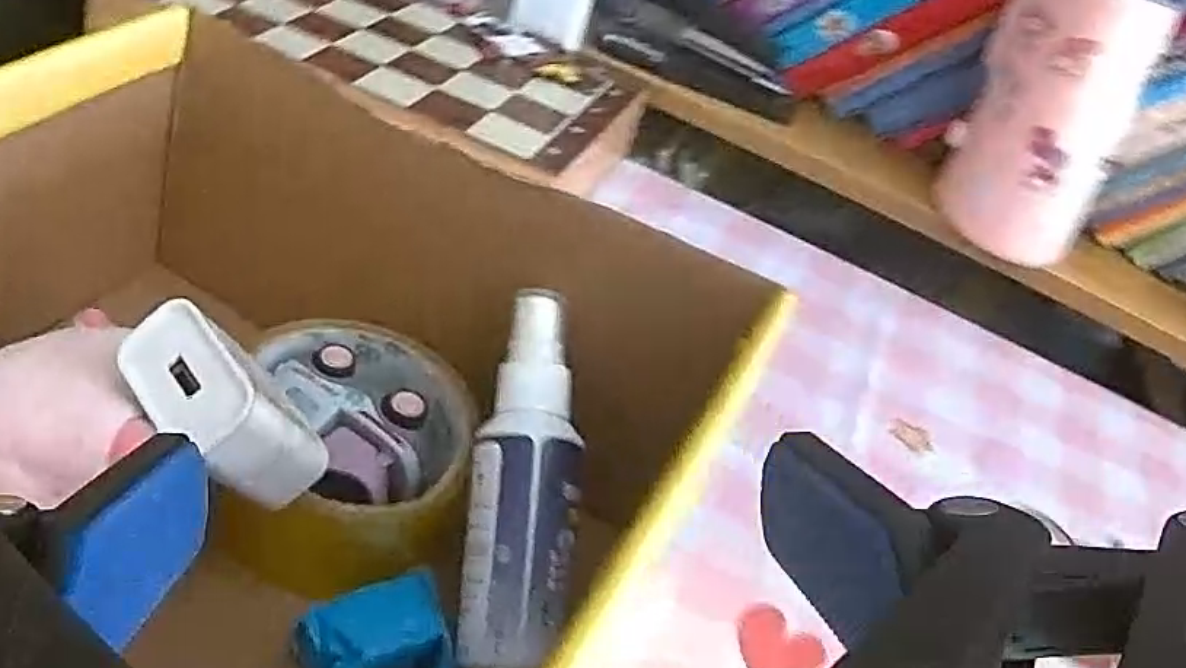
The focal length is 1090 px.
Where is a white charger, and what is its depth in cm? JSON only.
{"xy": [214, 395], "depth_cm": 26.0}
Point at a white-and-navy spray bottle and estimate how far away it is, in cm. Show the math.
Position in the image: (519, 506)
Endpoints: (471, 479), (580, 490)
Apparent size = √((580 - 471)² + (490 - 479)²) = 110 px
Actual size ≈ 3.1 cm
Distance = focal length × actual size / apparent size = 1090 × 3.1 / 110 = 30.7 cm
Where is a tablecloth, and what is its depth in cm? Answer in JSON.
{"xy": [940, 432], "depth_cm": 46.2}
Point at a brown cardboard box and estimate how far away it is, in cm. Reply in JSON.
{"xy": [360, 226], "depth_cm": 37.1}
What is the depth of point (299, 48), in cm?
53.3
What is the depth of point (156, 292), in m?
0.418
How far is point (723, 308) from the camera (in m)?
0.314
